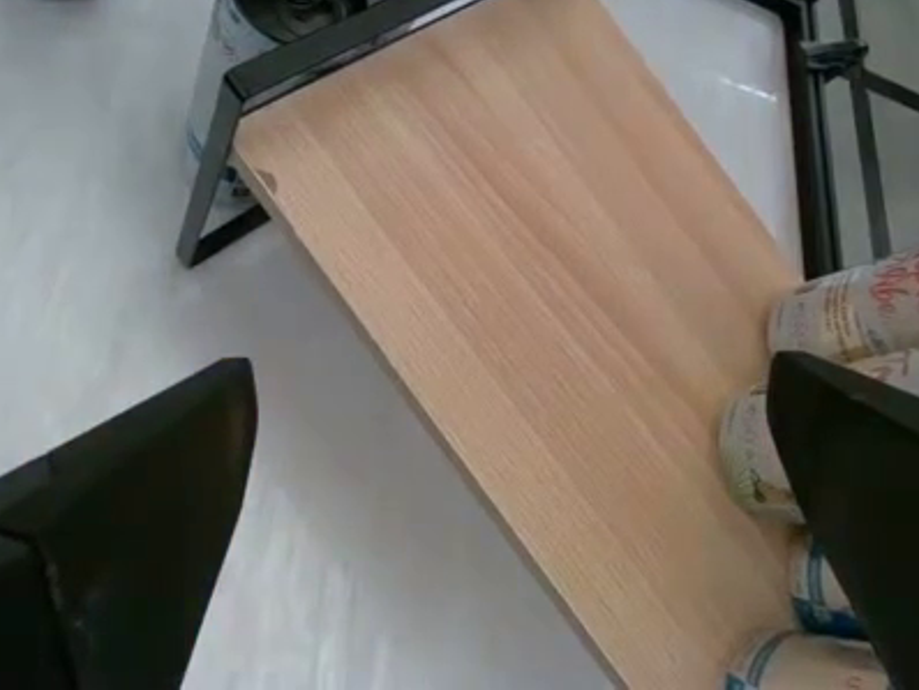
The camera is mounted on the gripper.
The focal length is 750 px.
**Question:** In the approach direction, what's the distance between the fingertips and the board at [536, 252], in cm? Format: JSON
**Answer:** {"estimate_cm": 19.0}

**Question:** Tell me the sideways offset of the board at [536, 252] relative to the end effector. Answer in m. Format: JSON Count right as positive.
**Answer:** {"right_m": 0.028}

